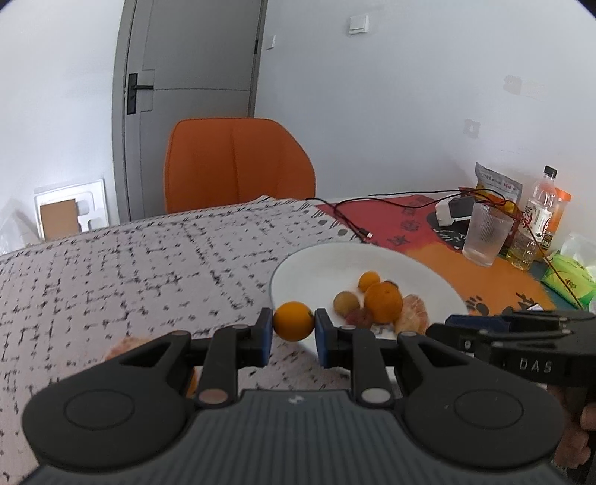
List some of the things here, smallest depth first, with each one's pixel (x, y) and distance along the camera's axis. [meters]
- brown round fruit: [362, 318]; 0.248 m
- brown round fruit: [345, 302]; 0.268 m
- white bowl: [312, 276]; 0.304 m
- clear plastic cup: [489, 227]; 0.405 m
- snack bag: [511, 189]; 0.520 m
- white power adapter: [457, 208]; 0.561 m
- orange chair: [209, 162]; 0.692 m
- gray door: [176, 60]; 1.190 m

